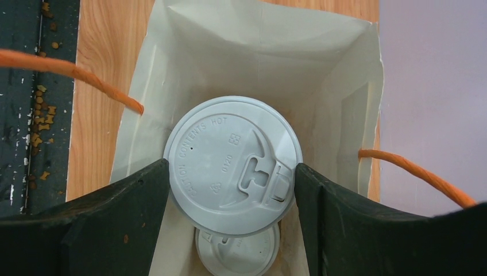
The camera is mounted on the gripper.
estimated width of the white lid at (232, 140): 8 cm
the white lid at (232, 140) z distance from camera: 15 cm
